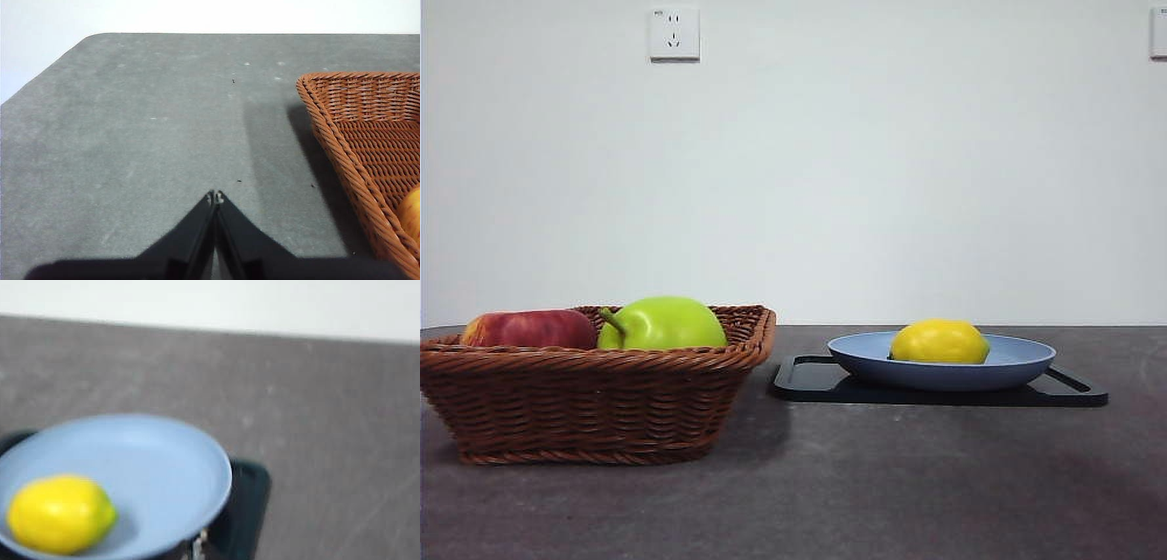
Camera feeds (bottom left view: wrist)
For my lab report, what is the width of the lemon at pixel (61,515)? (Unit: cm)

Probably around 7.4 cm.

depth check: the lemon at pixel (61,515) vs the black tray at pixel (251,499), which is farther

The black tray.

